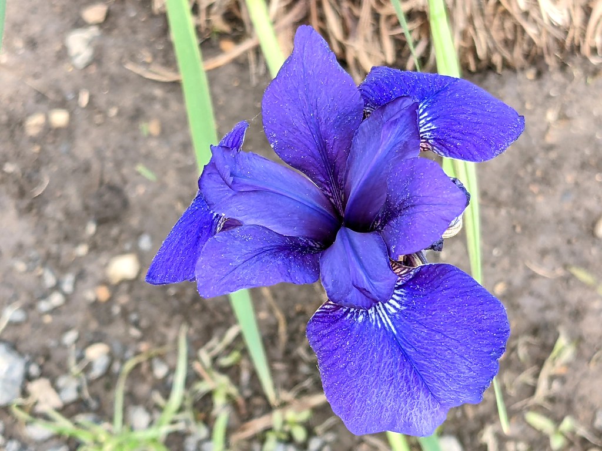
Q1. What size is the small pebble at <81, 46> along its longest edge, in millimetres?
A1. 18 mm

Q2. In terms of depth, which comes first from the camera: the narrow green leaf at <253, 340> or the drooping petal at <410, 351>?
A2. The drooping petal

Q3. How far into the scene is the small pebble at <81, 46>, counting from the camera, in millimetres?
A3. 326 mm

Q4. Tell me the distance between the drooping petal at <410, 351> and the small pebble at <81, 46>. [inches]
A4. 8.5 in

